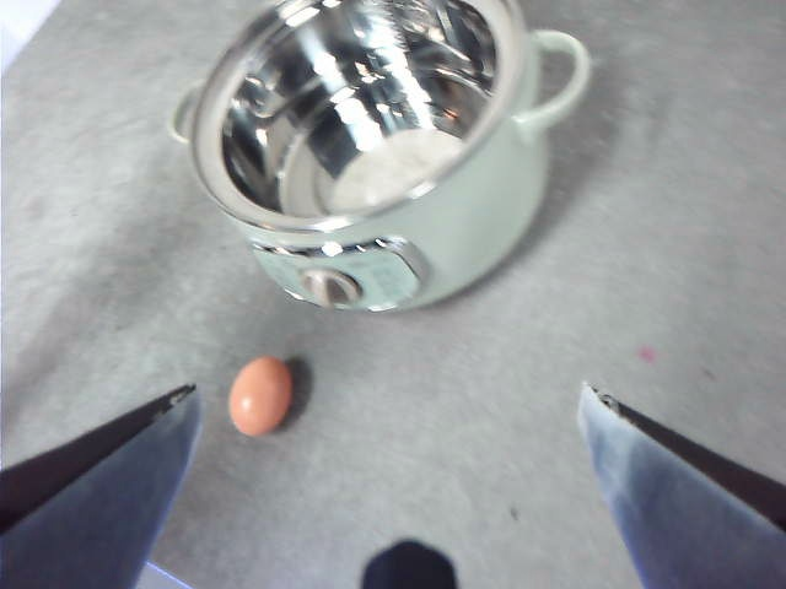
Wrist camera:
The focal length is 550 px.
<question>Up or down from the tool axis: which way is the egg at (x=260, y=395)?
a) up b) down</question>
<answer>b) down</answer>
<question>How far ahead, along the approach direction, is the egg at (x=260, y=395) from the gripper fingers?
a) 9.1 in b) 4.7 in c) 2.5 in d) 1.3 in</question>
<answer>a) 9.1 in</answer>
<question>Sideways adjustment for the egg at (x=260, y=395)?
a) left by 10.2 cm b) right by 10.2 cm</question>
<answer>a) left by 10.2 cm</answer>
